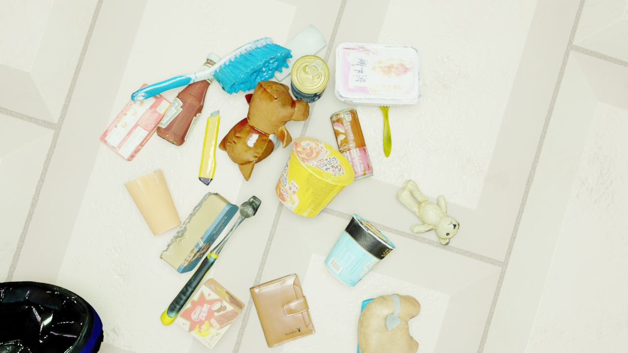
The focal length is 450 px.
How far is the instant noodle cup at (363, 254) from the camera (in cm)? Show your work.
Edges: (376, 228), (336, 278)
Real span ≈ 13.0 cm
Apparent span = √((376 − 336)² + (278 − 228)²) = 64 px
Distance from the camera = focal length × real span ÷ apparent span = 450 × 13.0 ÷ 64 = 91.4 cm
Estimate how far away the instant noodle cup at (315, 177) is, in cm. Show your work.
Edges: (328, 144), (301, 216)
Real span ≈ 15.2 cm
Apparent span = √((328 − 301)² + (216 − 144)²) = 77 px
Distance from the camera = focal length × real span ÷ apparent span = 450 × 15.2 ÷ 77 = 88.8 cm
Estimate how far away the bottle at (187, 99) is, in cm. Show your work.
Edges: (216, 55), (167, 140)
Real span ≈ 20.6 cm
Apparent span = √((216 − 167)² + (140 − 55)²) = 98 px
Distance from the camera = focal length × real span ÷ apparent span = 450 × 20.6 ÷ 98 = 94.6 cm
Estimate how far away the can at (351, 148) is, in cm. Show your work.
Edges: (342, 110), (361, 179)
Real span ≈ 15.0 cm
Apparent span = √((361 − 342)² + (179 − 110)²) = 72 px
Distance from the camera = focal length × real span ÷ apparent span = 450 × 15.0 ÷ 72 = 93.8 cm
